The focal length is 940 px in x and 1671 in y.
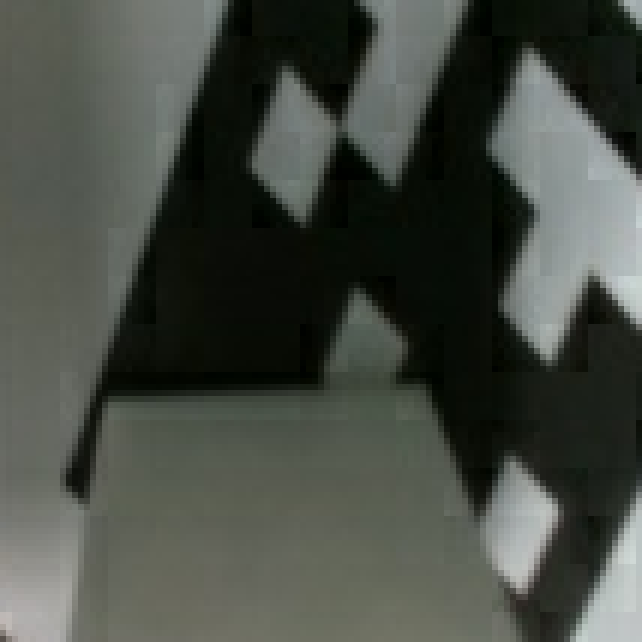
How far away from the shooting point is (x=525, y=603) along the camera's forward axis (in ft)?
0.319

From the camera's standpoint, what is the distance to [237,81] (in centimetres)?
8.6

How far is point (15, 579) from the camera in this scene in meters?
0.090

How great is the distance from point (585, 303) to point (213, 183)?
36 mm

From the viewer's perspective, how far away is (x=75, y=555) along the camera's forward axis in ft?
0.296

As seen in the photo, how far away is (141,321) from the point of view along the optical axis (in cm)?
8.8

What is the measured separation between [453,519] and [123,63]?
0.122 feet

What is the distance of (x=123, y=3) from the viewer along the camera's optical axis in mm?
83

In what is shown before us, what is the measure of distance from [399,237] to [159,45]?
0.024m

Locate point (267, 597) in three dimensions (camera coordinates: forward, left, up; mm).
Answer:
(62, 4, -10)

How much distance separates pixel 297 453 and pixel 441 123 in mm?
24

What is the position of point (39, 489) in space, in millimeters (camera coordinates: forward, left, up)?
(89, 27, -9)

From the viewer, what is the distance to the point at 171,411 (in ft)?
0.281

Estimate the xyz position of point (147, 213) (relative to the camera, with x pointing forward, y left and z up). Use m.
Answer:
(0.086, 0.016, 0.006)

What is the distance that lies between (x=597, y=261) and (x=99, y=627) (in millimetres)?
54

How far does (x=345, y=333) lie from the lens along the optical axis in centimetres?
9.1

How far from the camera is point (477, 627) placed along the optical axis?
0.061 m
